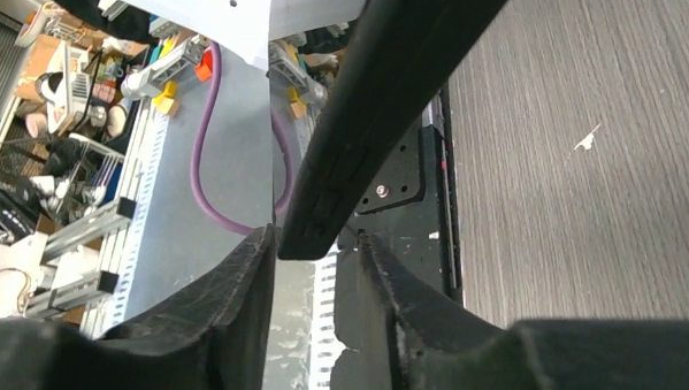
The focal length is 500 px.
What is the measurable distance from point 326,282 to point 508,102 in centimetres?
21.6

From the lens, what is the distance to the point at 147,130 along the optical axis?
0.839m

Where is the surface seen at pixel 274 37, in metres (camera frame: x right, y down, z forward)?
(-0.050, -0.111, 0.344)

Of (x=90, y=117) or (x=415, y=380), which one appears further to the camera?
(x=90, y=117)

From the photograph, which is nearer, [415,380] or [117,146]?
[415,380]

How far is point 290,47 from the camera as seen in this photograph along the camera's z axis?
0.354m

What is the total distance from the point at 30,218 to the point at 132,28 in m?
1.418

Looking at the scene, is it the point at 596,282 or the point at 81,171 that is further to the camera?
the point at 81,171

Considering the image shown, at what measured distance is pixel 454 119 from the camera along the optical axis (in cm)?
42.8

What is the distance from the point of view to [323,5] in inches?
14.16

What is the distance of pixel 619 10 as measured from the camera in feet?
1.204

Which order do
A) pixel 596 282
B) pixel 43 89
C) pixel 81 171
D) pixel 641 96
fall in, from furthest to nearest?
pixel 43 89 > pixel 81 171 > pixel 641 96 > pixel 596 282

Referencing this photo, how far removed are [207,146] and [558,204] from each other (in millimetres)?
484

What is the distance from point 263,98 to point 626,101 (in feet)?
1.382

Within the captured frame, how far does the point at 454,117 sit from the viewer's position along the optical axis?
42.8 centimetres

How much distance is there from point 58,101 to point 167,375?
2937 millimetres

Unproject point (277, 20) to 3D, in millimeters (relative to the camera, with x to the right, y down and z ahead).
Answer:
(-47, -123, 345)

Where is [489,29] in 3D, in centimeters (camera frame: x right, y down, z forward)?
(12.8, -14.7, 44.0)

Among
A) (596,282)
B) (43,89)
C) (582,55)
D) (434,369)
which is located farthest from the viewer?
(43,89)

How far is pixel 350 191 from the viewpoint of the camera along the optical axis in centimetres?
8.0

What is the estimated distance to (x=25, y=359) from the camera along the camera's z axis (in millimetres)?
38

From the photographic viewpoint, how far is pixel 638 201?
31.1cm

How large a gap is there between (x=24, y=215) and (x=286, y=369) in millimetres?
2462
